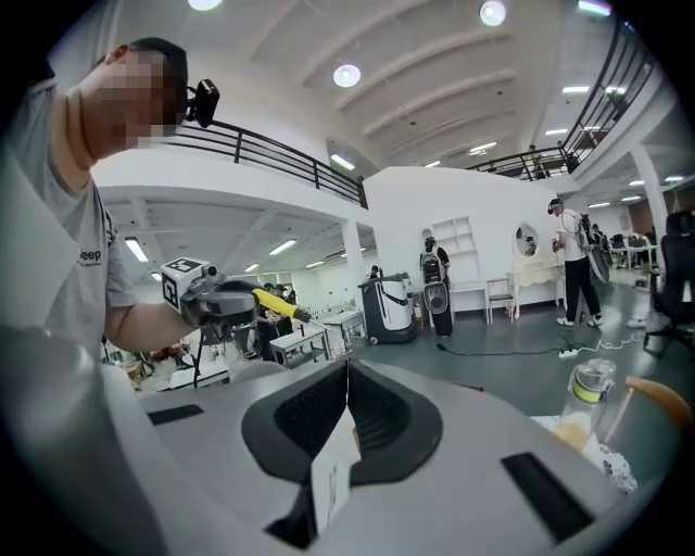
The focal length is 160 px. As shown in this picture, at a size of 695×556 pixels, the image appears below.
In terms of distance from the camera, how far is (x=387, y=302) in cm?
238.6

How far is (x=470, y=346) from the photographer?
167.4cm

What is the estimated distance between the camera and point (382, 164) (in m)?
5.187

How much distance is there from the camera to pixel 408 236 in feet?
10.600

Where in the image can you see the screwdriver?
(279, 306)

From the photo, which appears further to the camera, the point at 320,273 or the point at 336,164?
the point at 320,273

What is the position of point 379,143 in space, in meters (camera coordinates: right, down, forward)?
(1.097, -5.025, 5.010)

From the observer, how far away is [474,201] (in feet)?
7.867

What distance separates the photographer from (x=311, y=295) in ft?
24.357

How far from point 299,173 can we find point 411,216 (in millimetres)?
2343

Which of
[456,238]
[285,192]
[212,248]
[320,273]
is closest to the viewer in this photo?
[285,192]

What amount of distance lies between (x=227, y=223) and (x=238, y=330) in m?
2.536

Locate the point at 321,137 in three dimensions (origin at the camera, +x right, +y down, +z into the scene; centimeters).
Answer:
(-67.9, -346.2, 322.8)

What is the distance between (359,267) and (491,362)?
2.526 m

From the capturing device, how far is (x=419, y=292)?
2.745m

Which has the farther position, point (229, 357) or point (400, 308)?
point (229, 357)

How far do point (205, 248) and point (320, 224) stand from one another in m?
2.814

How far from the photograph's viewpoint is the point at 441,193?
107.31 inches
